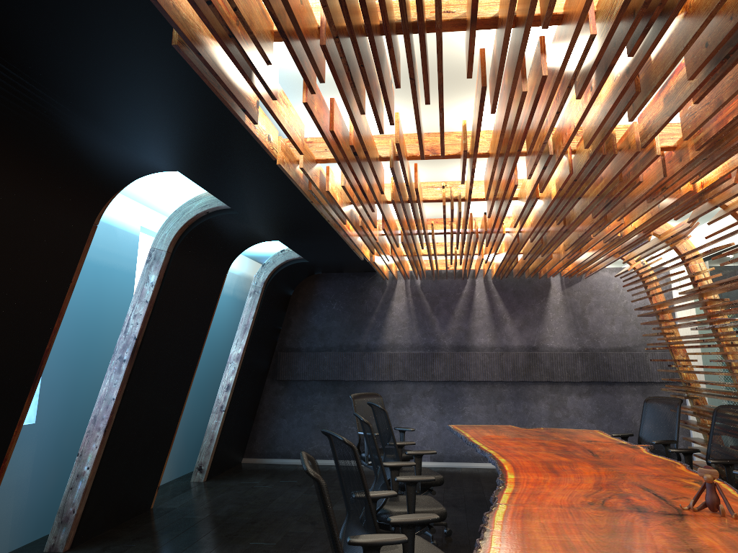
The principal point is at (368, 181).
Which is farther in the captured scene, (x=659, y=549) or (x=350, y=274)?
(x=350, y=274)

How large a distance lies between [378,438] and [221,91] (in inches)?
232

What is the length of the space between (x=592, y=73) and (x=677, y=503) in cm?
267

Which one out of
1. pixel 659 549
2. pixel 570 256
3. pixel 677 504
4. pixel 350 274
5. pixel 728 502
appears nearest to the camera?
pixel 659 549

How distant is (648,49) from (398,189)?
8.35 ft

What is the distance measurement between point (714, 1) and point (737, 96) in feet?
4.12

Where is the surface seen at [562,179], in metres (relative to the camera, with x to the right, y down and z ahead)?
(1.45, -0.02, 4.73)

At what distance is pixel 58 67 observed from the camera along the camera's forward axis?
10.4 feet

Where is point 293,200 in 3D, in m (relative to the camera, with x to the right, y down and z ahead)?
(-0.69, 0.17, 5.77)

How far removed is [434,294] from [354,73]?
8.02 meters

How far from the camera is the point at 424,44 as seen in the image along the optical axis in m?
2.62

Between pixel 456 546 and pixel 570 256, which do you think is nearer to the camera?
pixel 456 546

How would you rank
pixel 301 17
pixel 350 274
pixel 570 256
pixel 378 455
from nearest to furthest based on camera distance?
pixel 301 17 < pixel 378 455 < pixel 570 256 < pixel 350 274

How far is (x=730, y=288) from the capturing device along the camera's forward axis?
19.9 ft

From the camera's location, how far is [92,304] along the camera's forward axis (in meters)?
6.97

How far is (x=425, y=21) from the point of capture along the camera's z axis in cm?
272

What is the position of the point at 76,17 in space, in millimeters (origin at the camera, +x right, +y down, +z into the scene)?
(-1250, -702, 2702)

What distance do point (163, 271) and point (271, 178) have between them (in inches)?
74.6

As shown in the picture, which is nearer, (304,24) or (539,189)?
(304,24)

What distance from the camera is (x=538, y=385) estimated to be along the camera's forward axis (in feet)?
32.9

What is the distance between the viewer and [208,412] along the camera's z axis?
33.5ft

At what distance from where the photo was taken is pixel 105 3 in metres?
2.59

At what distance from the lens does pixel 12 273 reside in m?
4.11
